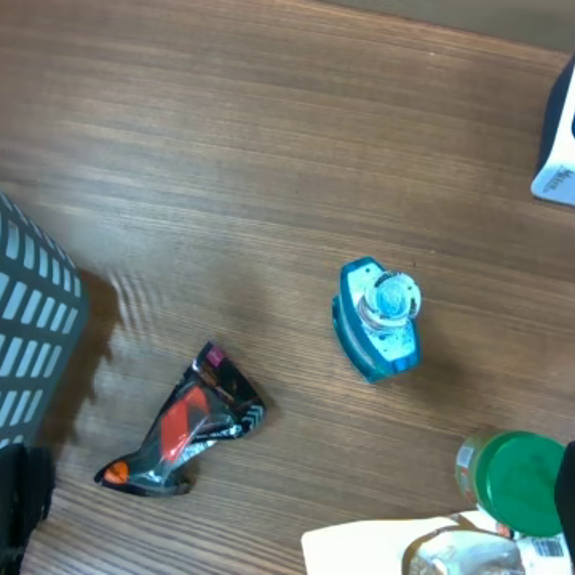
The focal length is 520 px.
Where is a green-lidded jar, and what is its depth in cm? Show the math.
Location: (510, 460)
Edge pixels: (508, 525), (510, 431)
Span in the image = √((510 − 508)² + (525 − 431)²) = 94 px
True span ≈ 6.1 cm
Distance = focal length × true span / span in the image = 520 × 6.1 / 94 = 33.7 cm
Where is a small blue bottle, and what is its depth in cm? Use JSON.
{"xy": [379, 302], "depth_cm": 27.9}
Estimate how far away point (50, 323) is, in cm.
37.6
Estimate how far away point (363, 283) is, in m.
0.318
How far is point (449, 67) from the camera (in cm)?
50.8
